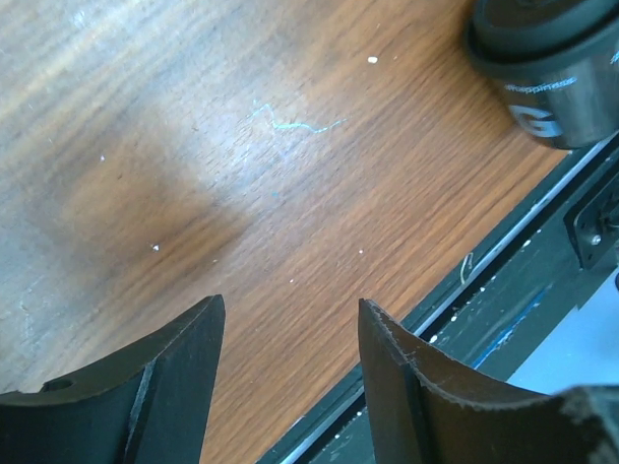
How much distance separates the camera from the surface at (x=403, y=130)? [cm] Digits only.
24
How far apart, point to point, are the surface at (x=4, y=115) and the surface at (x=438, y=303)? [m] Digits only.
0.28
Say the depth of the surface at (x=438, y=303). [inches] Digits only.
12
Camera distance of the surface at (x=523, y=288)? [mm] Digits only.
339
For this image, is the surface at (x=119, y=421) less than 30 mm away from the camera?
No
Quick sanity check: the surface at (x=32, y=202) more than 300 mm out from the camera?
No
